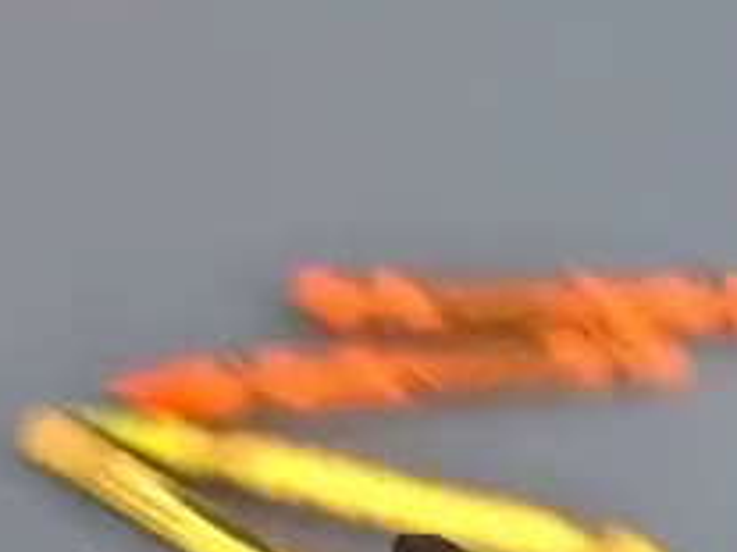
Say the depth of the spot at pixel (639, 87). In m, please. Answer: Depth: 0.238 m.
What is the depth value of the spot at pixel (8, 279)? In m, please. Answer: Maybe 0.190 m.
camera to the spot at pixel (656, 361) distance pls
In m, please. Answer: Close to 0.206 m.
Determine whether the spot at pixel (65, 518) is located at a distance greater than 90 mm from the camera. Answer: yes
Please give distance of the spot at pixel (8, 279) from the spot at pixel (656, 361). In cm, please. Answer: The distance is about 10.9 cm.
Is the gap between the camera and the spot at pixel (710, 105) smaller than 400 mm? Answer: yes
